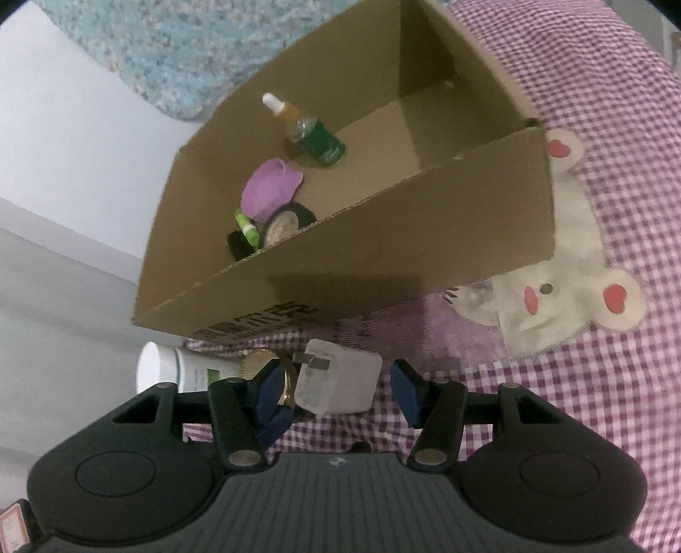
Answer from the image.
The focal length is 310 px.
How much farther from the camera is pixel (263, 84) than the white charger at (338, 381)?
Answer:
9 cm
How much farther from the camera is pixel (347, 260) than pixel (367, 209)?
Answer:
4 cm
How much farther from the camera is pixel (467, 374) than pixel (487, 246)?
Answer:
4 cm
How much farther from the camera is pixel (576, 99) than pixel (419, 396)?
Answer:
7 cm
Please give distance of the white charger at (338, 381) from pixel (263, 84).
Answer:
28 cm
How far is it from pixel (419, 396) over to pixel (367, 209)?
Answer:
7 cm
